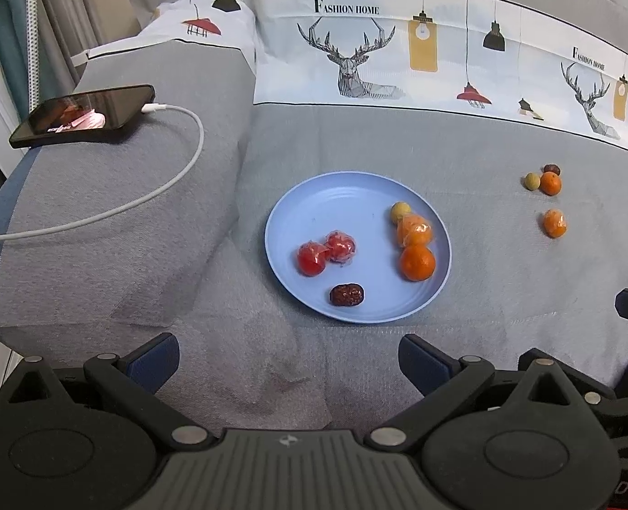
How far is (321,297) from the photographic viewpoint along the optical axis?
13.06 inches

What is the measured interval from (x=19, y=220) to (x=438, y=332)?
0.384 metres

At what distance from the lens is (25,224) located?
0.181m

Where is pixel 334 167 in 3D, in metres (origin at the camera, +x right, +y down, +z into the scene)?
(0.029, -0.119, 0.453)

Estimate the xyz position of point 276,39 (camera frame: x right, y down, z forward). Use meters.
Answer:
(-0.068, -0.423, 0.565)

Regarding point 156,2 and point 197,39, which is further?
point 156,2

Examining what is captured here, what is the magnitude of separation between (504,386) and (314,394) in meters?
0.216

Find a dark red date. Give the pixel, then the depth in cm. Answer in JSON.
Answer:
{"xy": [346, 294], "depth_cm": 32.0}

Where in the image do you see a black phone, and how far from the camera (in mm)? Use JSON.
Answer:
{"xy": [82, 115], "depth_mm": 244}

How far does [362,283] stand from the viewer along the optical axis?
0.344 meters

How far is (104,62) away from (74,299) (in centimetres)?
35.1

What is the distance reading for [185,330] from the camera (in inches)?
9.05

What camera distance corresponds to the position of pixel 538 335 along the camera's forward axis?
30.7 cm

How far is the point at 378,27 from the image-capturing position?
552mm

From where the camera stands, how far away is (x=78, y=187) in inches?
8.40

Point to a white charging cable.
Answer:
(155,191)

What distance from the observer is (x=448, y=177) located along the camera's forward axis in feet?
1.473

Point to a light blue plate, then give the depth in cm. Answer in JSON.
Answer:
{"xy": [324, 205], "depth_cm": 39.9}

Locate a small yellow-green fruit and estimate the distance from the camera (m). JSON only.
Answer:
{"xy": [400, 212], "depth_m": 0.378}

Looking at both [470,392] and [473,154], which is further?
[473,154]

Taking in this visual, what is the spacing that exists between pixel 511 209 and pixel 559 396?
0.418m

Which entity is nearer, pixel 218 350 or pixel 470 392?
pixel 470 392
